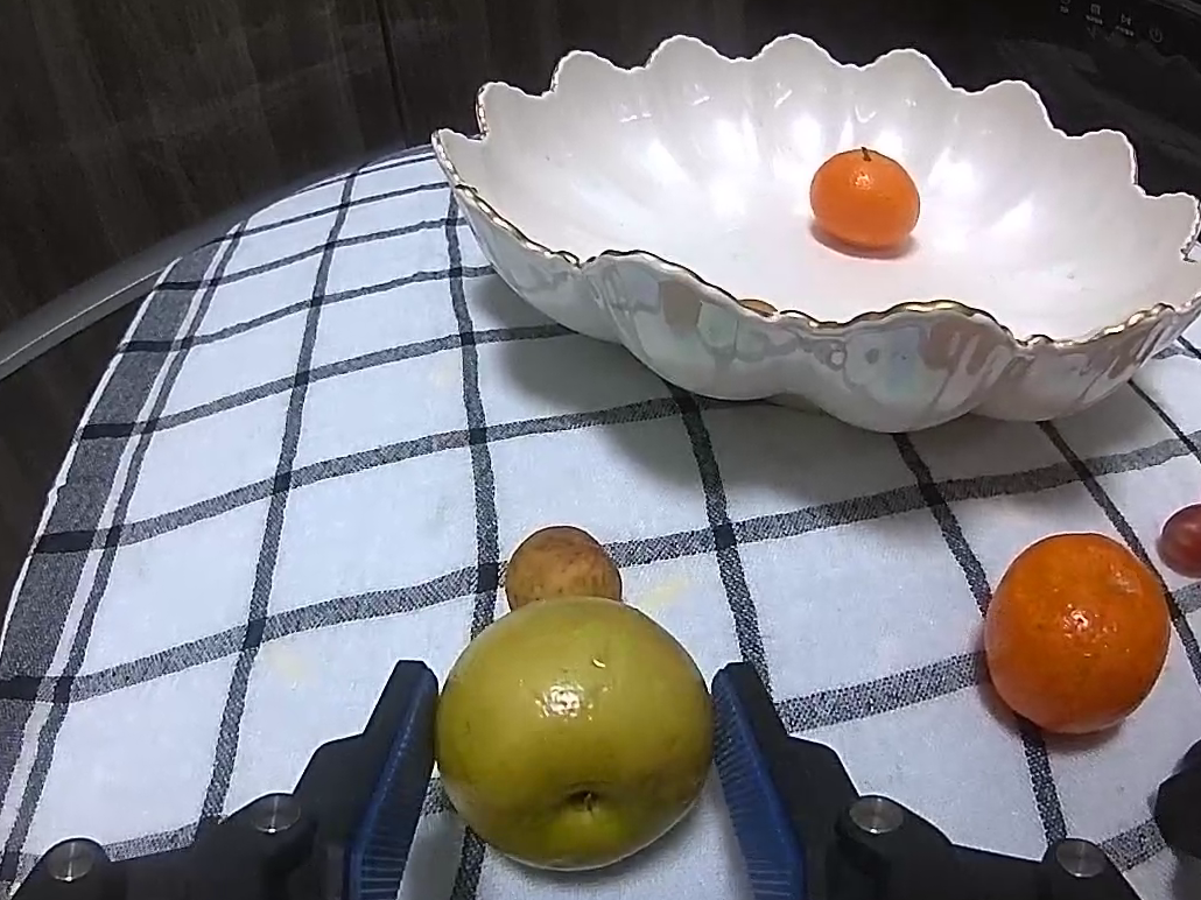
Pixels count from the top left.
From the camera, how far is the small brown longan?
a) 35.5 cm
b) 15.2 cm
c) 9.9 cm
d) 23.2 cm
b

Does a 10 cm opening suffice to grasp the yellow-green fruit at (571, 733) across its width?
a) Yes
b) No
a

